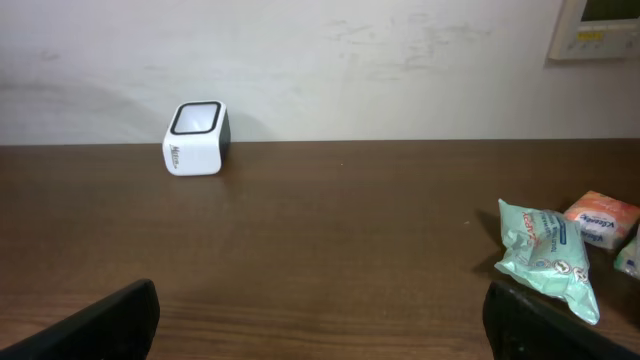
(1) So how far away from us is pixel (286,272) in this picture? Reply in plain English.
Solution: Depth: 0.339 meters.
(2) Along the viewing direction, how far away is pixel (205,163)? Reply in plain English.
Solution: It's about 0.522 meters away.
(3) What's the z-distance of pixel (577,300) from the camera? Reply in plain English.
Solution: Looks like 0.267 meters.
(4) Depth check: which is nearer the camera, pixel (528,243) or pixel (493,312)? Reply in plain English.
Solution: Pixel (493,312) is the nearer one.
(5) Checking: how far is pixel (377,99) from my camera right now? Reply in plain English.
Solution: Somewhere near 0.595 meters.
